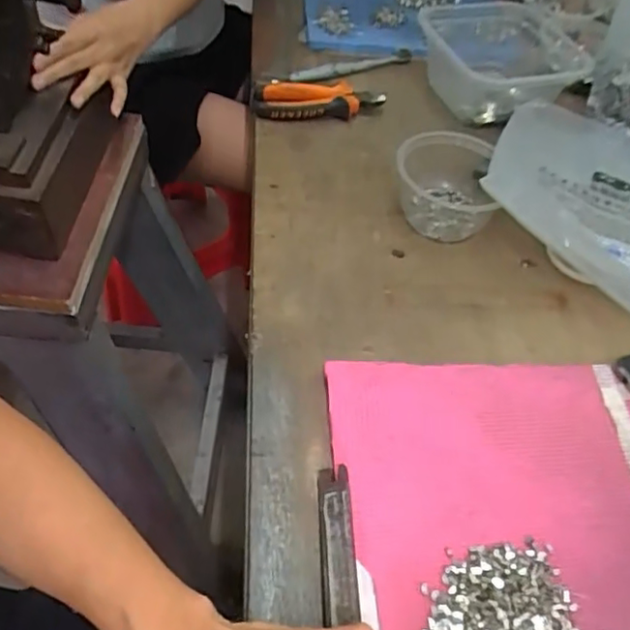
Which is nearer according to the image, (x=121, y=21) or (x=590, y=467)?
(x=590, y=467)

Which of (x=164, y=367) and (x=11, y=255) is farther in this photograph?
(x=164, y=367)

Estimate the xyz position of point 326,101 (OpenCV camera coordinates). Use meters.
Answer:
(0.013, -0.245, 0.681)

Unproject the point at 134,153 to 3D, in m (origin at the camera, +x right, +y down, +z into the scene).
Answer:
(-0.209, -0.187, 0.689)

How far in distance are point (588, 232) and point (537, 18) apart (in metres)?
0.349

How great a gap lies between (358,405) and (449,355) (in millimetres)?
104

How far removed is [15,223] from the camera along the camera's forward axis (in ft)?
1.772

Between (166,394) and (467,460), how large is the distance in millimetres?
911

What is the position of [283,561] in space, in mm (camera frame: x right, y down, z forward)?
(-21, 159, 392)

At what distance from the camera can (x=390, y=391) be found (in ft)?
1.527

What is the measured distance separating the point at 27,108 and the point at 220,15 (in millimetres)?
562

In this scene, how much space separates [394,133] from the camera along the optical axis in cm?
69.8

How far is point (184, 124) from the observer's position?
0.968m

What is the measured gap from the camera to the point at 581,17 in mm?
816

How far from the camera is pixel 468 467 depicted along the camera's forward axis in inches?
17.05

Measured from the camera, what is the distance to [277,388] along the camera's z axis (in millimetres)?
471

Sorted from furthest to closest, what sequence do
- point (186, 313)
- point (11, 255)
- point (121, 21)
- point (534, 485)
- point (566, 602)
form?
point (186, 313) > point (121, 21) > point (11, 255) > point (534, 485) > point (566, 602)

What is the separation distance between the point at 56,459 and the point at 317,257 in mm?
278

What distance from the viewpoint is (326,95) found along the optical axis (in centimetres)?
68.3

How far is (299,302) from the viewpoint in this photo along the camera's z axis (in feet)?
1.720

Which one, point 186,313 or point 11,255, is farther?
point 186,313

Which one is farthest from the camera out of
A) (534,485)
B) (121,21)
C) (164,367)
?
(164,367)

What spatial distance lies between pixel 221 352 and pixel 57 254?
1.810 ft
